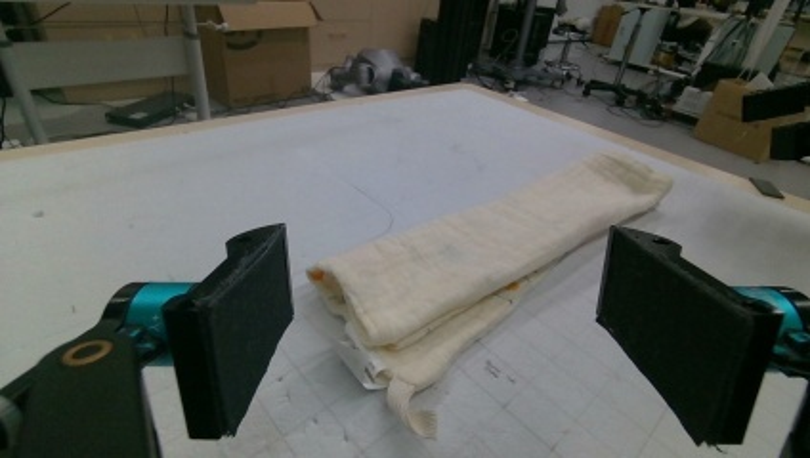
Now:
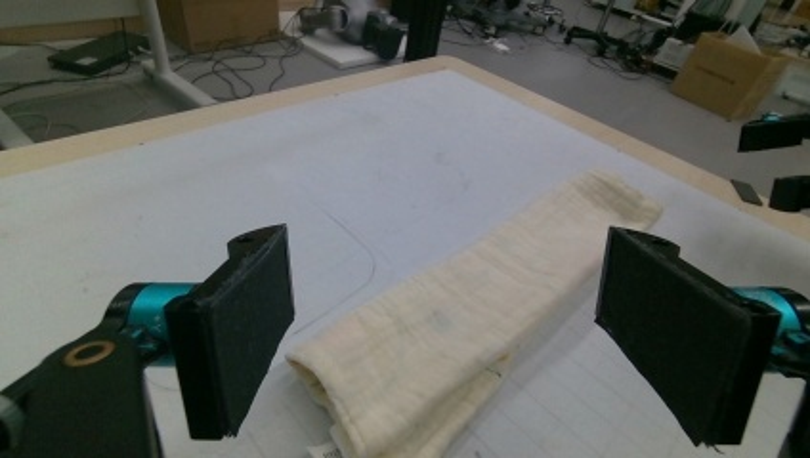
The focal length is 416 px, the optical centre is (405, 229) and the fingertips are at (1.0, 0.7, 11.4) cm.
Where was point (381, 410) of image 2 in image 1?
[394, 312]
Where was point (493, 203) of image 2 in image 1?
[507, 180]
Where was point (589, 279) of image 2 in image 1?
[598, 227]
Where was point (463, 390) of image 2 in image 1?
[474, 310]
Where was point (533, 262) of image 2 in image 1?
[543, 214]
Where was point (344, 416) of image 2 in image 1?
[358, 308]
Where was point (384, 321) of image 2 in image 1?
[399, 249]
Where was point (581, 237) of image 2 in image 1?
[591, 200]
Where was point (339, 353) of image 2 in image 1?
[356, 263]
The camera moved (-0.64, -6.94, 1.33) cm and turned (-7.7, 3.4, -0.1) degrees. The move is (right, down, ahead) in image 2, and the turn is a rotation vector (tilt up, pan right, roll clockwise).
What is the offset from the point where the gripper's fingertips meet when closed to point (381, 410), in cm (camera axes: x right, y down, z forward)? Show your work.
Same point in image 1: (394, 312)
Lens distortion: small
With the camera's turn undone = (394, 312) rotated by (7.7, -3.4, 0.1) degrees = (370, 255)
Parallax in y = 255 - 410 = -155 px
Pixels from centre = 255 - 229 = 26 px
Depth = (focal length * move down - pixels from centre * move ahead) / parallax = (416 * (-6.94) - 26 * 1.33) / (-155) = (-2887.04 - 34.58) / (-155) = -2921.62 / (-155) = 18.8 cm
Right of the camera = (x - centre x) * depth / focal length = (381 - 405) * 18.8 / 416 = -1.1 cm
Down from the camera = (y - centre y) * depth / focal length = (410 - 229) * 18.8 / 416 = 8.2 cm
Offset = (right, down, depth) - fingertips = (-1.1, 8.2, 18.8) - (1.0, 0.7, 11.4) = (-2.1, 7.5, 7.4) cm
Between the fingers? no
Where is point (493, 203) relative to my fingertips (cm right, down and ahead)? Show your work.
Same point in image 1: (507, 180)
Lens distortion: small
With the camera's turn undone = (507, 180) rotated by (7.7, -3.4, 0.1) degrees = (483, 123)
Parallax in y = 123 - 203 = -80 px
Pixels from centre = 123 - 229 = -106 px
Depth = (focal length * move down - pixels from centre * move ahead) / parallax = (416 * (-6.94) - (-106) * 1.33) / (-80) = (-2887.04 - (-140.98)) / (-80) = -2746.06 / (-80) = 34.3 cm
Right of the camera = (x - centre x) * depth / focal length = (493 - 405) * 34.3 / 416 = 7.3 cm
Down from the camera = (y - centre y) * depth / focal length = (203 - 229) * 34.3 / 416 = -2.1 cm
Offset = (right, down, depth) - fingertips = (7.3, -2.1, 34.3) - (1.0, 0.7, 11.4) = (6.3, -2.8, 22.9) cm
Between the fingers? no
